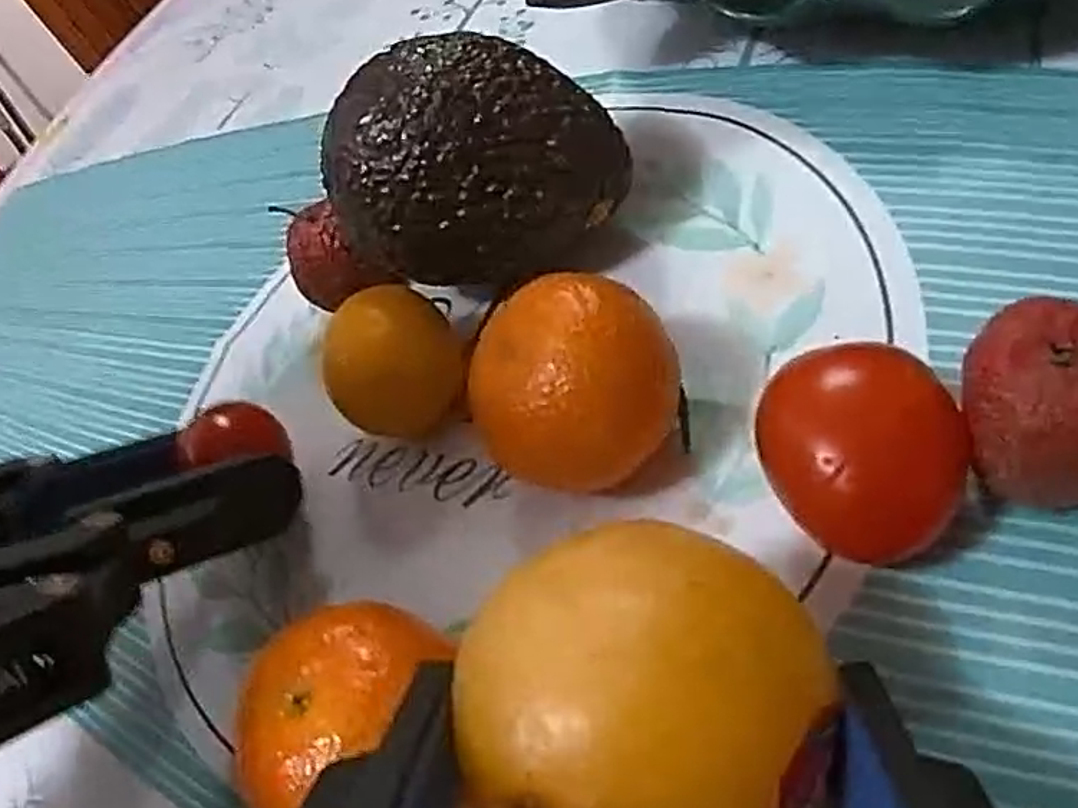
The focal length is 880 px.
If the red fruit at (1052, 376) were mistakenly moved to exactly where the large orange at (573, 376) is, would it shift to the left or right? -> Left.
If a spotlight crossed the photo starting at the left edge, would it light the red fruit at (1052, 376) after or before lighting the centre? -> After.
